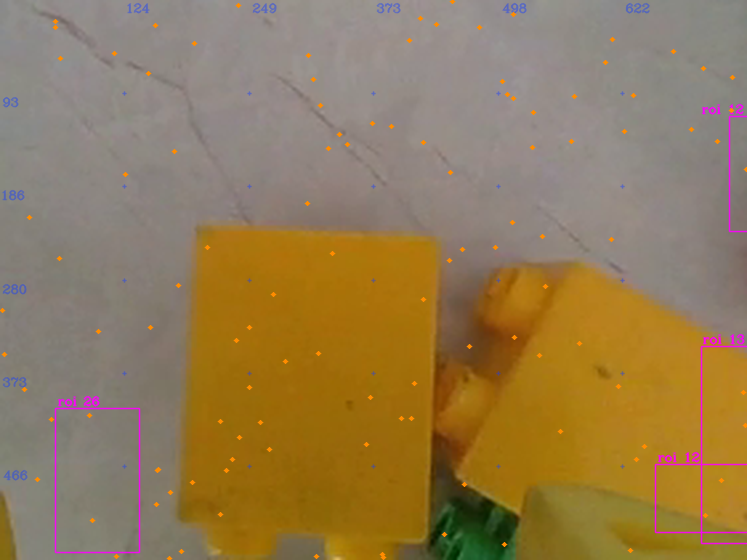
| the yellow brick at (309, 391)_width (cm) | 3 |
